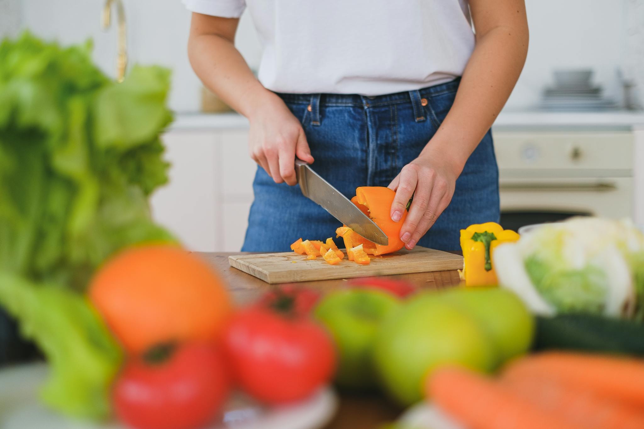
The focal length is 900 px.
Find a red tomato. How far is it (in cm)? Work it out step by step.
Position in the image: (277, 354)
Endpoints: (223, 334), (331, 375)
Size in the image = √((331 − 223)² + (375 − 334)²) = 116 px
Physical size ≈ 6.9 cm
Distance from the camera = focal length × physical size / size in the image = 900 × 6.9 / 116 = 53.5 cm
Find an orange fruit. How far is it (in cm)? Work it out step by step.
Position in the image: (159, 296)
Endpoints: (90, 288), (230, 305)
Size in the image = √((230 − 90)² + (305 − 288)²) = 141 px
Physical size ≈ 8.9 cm
Distance from the camera = focal length × physical size / size in the image = 900 × 8.9 / 141 = 56.8 cm
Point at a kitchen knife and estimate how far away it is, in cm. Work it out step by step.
Position in the image: (337, 204)
Endpoints: (295, 168), (385, 245)
Size in the image = √((385 − 295)² + (245 − 168)²) = 118 px
Physical size ≈ 16.7 cm
Distance from the camera = focal length × physical size / size in the image = 900 × 16.7 / 118 = 127.4 cm
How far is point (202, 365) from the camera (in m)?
0.528
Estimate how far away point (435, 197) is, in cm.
119.4
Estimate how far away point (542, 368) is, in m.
0.557
